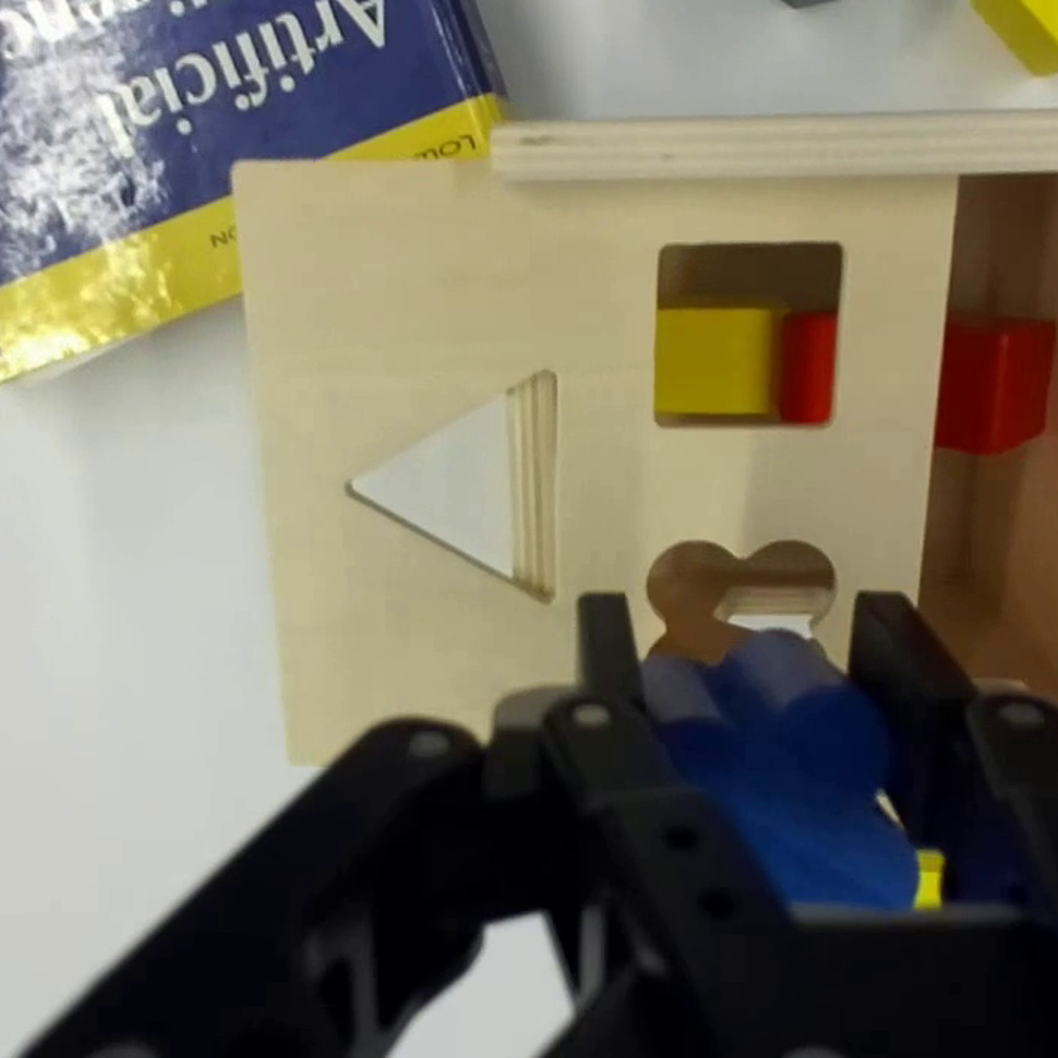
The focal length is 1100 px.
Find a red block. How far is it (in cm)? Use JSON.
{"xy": [998, 349], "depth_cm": 26.4}
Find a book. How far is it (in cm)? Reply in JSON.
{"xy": [12, 132], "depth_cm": 28.7}
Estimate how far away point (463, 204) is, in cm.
20.1
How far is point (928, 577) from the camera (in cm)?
33.9
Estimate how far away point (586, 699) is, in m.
0.128
